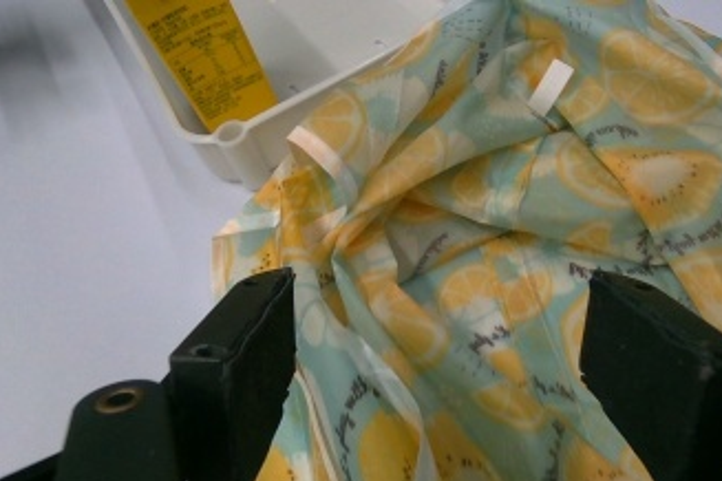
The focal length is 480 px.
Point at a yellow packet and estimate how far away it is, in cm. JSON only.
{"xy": [193, 27], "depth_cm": 22.3}
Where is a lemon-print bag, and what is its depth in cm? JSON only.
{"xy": [489, 175], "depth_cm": 21.4}
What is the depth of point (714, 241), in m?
0.181
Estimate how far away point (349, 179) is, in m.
0.182
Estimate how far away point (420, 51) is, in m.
0.197
